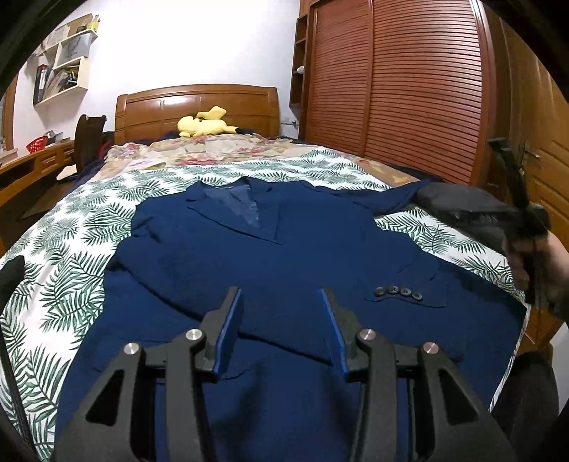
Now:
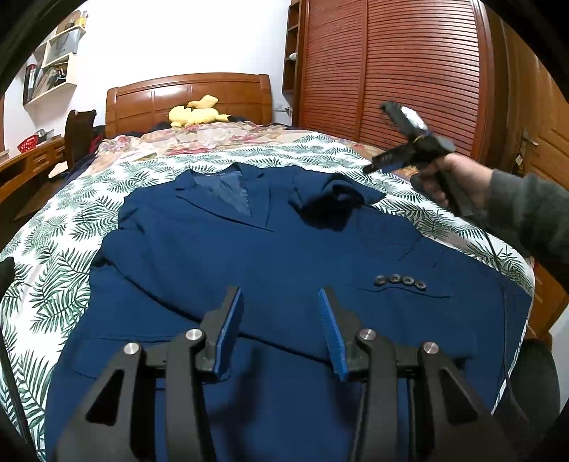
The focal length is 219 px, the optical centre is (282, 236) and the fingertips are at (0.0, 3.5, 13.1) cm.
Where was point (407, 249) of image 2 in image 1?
[406, 263]
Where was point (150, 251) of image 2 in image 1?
[164, 259]
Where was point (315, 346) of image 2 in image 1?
[316, 347]
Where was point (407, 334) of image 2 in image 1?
[404, 340]
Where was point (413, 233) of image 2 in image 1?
[413, 247]
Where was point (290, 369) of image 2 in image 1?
[293, 369]
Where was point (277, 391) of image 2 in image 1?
[281, 390]
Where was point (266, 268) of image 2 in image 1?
[275, 278]
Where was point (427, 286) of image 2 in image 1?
[424, 297]
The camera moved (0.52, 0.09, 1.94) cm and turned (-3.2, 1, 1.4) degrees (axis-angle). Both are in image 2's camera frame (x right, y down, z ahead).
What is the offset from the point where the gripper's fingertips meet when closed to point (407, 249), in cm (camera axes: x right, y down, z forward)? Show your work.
Same point in image 1: (406, 263)
Lens distortion: too large to triangulate
Depth ≈ 26.8 cm
Right of the camera ≈ 17.4 cm
Down from the camera ≈ 1.8 cm
Offset = (right, down, depth) − fingertips = (17.4, 1.8, 26.8) − (0.0, 3.5, 13.1) = (17.4, -1.7, 13.7) cm
Between the fingers? no
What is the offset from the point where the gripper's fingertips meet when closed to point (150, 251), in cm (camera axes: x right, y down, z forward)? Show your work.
Same point in image 1: (164, 259)
Lens distortion: too large to triangulate
Depth ≈ 23.0 cm
Right of the camera ≈ -16.0 cm
Down from the camera ≈ 1.8 cm
Offset = (right, down, depth) − fingertips = (-16.0, 1.8, 23.0) − (0.0, 3.5, 13.1) = (-16.0, -1.7, 9.9) cm
Between the fingers? no
